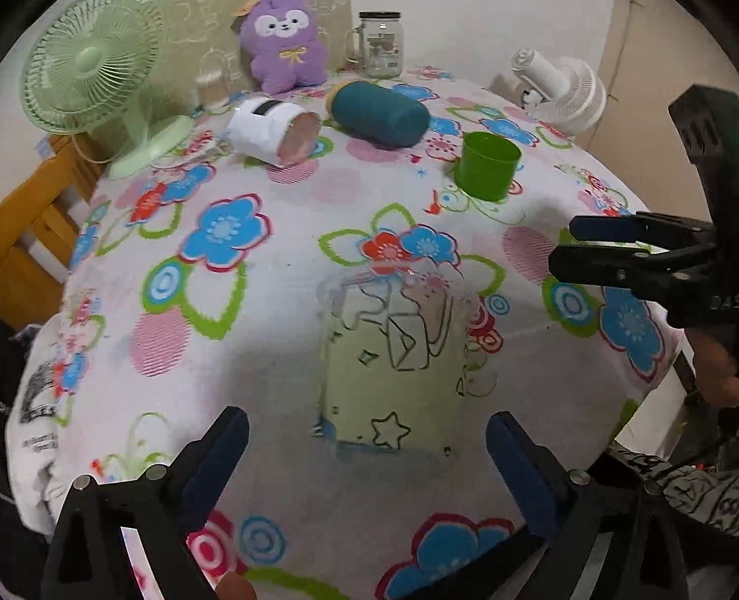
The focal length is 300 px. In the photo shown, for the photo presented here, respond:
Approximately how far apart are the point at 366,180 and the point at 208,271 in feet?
0.509

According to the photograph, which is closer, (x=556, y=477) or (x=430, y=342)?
(x=556, y=477)

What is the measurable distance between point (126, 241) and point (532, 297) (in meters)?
0.377

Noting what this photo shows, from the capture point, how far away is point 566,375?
157 mm

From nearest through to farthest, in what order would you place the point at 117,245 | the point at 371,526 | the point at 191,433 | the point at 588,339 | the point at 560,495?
the point at 560,495 < the point at 371,526 < the point at 191,433 < the point at 588,339 < the point at 117,245

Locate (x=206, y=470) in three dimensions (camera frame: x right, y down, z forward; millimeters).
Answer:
(-48, 49, 69)

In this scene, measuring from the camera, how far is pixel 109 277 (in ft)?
0.699

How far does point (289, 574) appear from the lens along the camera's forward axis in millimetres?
101

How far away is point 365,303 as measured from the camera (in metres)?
0.138

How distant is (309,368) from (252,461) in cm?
6.2

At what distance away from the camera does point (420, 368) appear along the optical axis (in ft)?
0.427

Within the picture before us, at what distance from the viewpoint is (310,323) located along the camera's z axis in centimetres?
18.1

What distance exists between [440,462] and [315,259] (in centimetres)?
15.3

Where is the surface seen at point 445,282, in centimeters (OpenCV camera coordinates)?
(5.1, -1.2, 19.6)

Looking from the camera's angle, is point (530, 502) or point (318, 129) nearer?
point (530, 502)

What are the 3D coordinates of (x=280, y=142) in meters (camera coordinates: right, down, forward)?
(-0.078, -0.142, 0.235)

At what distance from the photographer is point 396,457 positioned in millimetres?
138

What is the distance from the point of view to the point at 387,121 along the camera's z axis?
0.833ft

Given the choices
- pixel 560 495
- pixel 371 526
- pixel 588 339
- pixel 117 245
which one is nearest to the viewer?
pixel 560 495

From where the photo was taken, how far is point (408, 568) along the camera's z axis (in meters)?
0.104

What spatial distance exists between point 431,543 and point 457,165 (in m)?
0.308

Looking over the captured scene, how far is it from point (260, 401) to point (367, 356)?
72 mm

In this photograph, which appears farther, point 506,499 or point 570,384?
point 570,384
